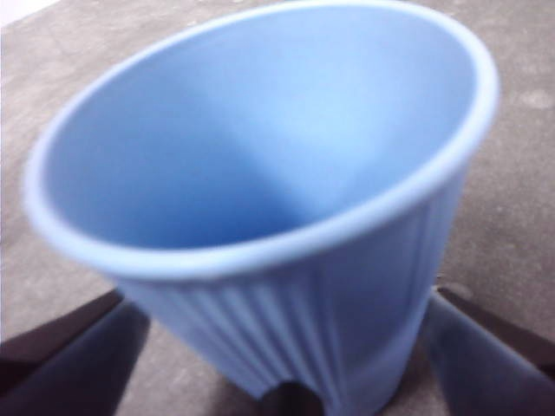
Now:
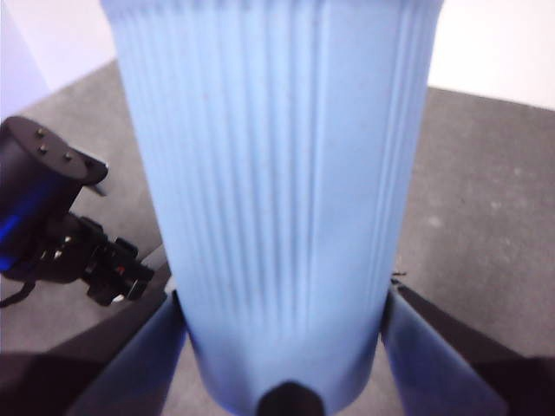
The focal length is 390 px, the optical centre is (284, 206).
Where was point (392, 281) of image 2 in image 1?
on the gripper
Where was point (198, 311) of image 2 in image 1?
moved
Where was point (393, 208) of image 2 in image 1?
moved
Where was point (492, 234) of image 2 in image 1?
out of view
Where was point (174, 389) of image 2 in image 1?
out of view
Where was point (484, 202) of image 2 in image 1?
out of view
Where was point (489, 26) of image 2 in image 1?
out of view
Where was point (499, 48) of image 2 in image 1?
out of view
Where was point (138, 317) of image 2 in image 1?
on the gripper
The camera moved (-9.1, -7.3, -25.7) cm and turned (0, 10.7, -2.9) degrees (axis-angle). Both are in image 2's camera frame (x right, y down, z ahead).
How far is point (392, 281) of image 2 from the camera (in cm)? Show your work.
Match in image 1: it moves with the camera, so can't triangulate
Depth ≈ 12.5 cm
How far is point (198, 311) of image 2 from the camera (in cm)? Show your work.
Match in image 1: it moved, so can't triangulate
Depth ≈ 9.6 cm
